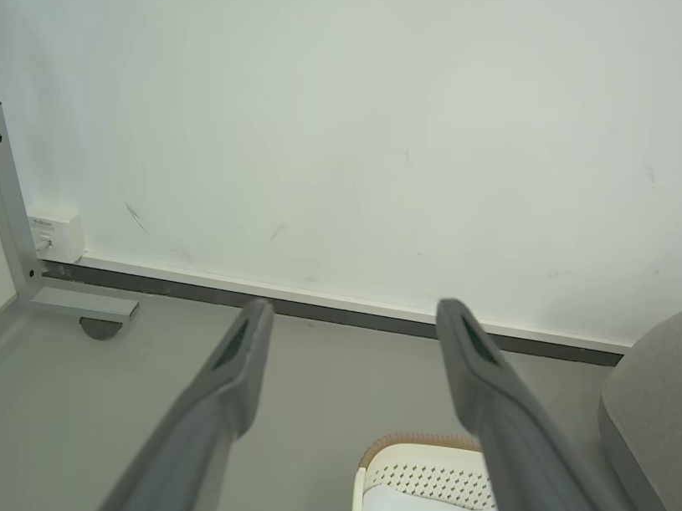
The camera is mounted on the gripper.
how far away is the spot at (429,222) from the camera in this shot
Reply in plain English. Roughly 76.3 centimeters.
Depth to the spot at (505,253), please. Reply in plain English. 79.1 centimeters, roughly.
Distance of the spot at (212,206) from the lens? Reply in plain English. Looks like 76.0 centimeters.
